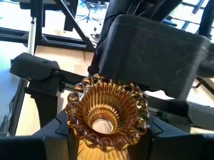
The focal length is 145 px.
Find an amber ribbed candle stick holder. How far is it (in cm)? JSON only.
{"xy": [105, 113], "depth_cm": 7.7}
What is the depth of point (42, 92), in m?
0.121
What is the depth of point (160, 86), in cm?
7.3
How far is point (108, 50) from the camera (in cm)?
7.5
